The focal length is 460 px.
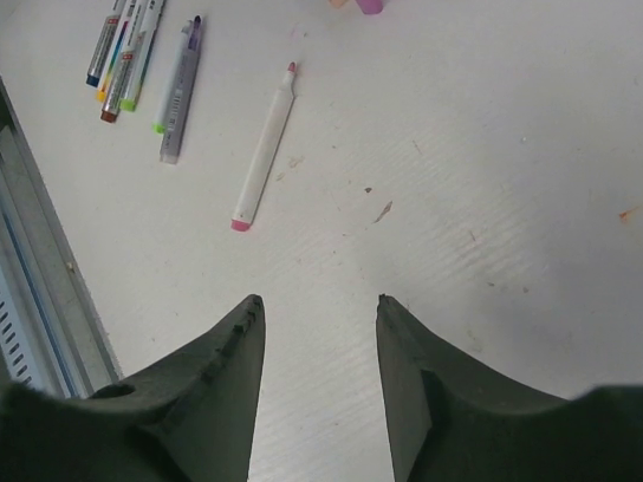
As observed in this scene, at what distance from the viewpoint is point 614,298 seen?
213 mm

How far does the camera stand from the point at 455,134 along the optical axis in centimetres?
24.9

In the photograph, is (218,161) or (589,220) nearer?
(589,220)

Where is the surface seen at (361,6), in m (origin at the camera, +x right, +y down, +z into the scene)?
(0.023, -0.137, 0.269)

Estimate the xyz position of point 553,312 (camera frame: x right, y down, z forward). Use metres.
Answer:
(0.114, 0.035, 0.223)

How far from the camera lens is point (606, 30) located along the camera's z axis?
0.725ft

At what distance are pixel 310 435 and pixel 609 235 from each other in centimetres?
19.7

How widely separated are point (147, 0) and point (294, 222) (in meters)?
0.209

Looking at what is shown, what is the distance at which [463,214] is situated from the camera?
0.245 m

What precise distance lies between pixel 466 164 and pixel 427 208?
1.21 inches

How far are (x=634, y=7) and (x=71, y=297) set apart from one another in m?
0.419

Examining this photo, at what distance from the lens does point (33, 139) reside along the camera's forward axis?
404 mm

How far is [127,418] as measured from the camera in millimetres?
47

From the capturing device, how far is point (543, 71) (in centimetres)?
23.2

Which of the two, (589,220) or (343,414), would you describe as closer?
(589,220)

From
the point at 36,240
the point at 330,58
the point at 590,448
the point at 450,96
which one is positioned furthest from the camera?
the point at 36,240

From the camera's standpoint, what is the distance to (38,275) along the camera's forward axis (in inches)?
15.62

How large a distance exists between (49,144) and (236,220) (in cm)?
21.8

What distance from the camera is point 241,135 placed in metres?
0.309

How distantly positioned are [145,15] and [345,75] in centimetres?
17.0

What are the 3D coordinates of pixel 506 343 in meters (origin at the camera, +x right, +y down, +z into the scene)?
(0.094, 0.052, 0.232)

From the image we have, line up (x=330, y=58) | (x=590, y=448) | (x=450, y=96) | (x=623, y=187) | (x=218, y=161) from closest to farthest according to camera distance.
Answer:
1. (x=590, y=448)
2. (x=623, y=187)
3. (x=450, y=96)
4. (x=330, y=58)
5. (x=218, y=161)

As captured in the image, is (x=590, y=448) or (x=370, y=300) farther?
(x=370, y=300)
